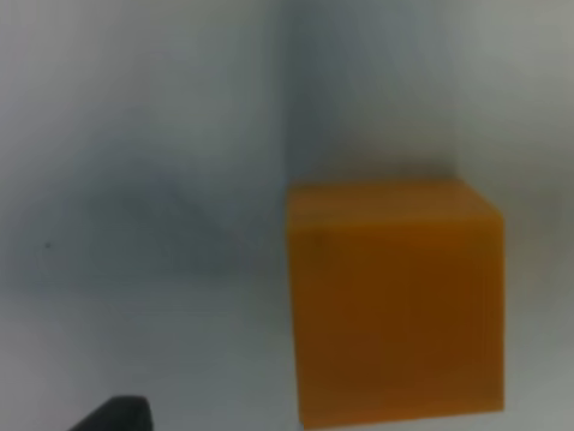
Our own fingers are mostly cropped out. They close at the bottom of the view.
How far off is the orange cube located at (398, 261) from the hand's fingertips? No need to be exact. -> My estimate: 3 centimeters.
